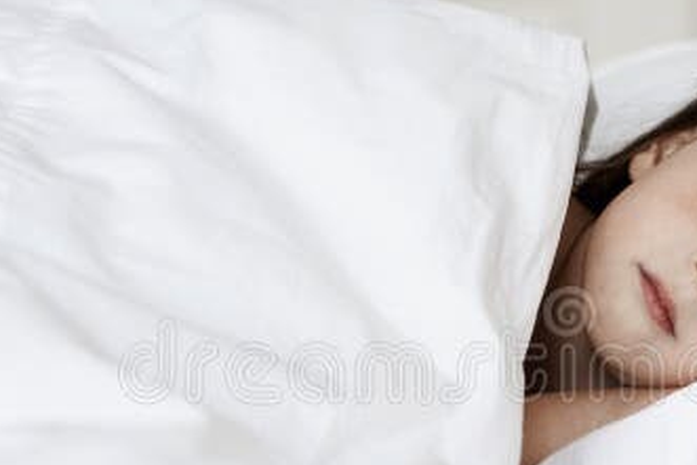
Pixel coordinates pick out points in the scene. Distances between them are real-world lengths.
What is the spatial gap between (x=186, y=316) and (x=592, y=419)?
0.91 ft

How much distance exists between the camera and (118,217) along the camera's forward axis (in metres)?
0.62

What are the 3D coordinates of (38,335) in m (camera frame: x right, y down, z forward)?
(-0.12, 0.04, 0.53)

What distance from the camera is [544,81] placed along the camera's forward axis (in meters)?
0.79

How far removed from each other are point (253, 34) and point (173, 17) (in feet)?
0.17

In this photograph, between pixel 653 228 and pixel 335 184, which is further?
pixel 653 228

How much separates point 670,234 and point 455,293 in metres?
0.23

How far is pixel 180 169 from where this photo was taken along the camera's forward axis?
2.15ft

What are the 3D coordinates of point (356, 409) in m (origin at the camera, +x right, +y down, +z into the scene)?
(0.00, 0.08, 0.59)

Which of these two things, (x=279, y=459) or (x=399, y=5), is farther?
(x=399, y=5)

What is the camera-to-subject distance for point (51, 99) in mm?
700

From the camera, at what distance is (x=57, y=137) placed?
2.20 ft

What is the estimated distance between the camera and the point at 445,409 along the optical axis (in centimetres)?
62

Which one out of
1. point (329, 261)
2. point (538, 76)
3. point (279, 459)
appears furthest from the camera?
point (538, 76)

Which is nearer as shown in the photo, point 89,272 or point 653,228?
point 89,272

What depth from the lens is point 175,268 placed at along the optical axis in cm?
61

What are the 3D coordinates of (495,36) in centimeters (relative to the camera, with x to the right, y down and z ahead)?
(9, -11, 80)

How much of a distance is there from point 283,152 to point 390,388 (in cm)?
15

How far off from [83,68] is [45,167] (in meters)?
0.09

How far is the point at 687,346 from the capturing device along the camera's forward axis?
0.82 metres

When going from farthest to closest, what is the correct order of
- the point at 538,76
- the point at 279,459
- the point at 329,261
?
the point at 538,76
the point at 329,261
the point at 279,459

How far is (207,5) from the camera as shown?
30.4 inches

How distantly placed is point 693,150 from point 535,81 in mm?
158
